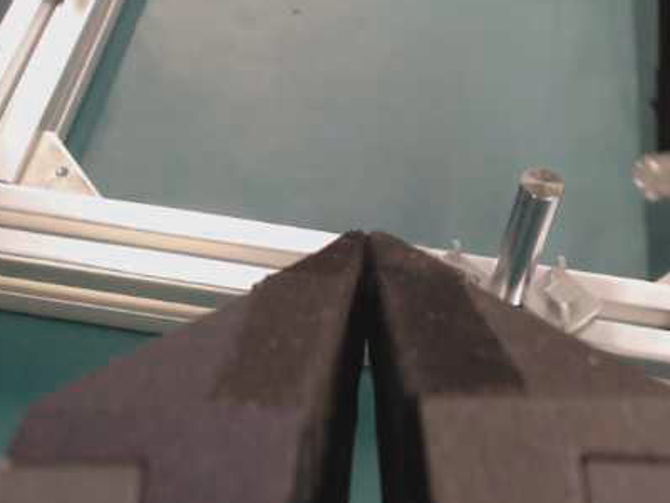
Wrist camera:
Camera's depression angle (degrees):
51
